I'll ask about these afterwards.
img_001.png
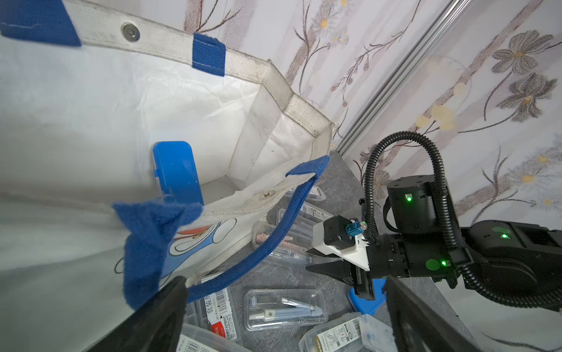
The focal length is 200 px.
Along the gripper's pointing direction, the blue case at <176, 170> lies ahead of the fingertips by eighteen centimetres.
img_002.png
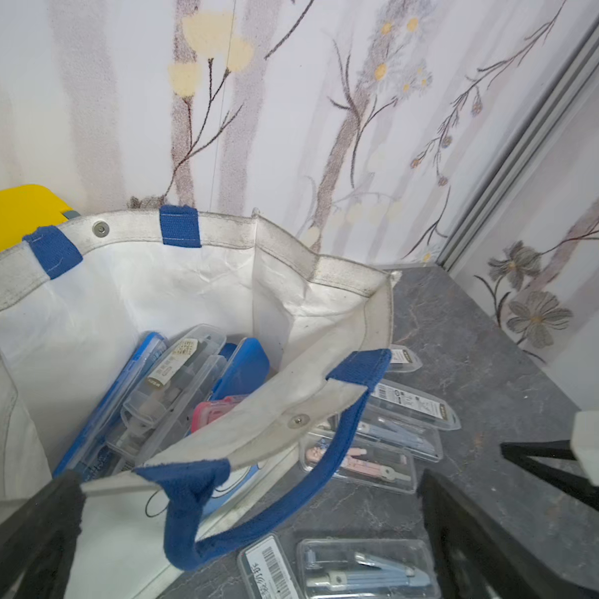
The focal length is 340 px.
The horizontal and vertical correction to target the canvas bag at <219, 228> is three centimetres to the left and zero centimetres up.
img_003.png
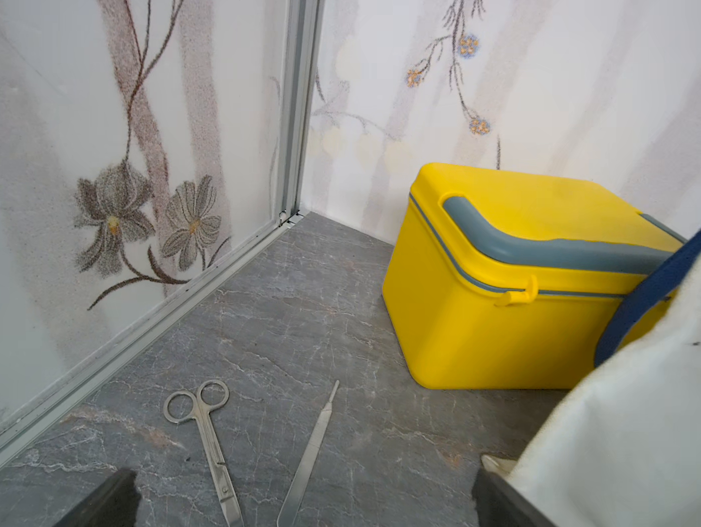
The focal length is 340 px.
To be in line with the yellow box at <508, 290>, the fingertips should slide fourteen centimetres to the right.
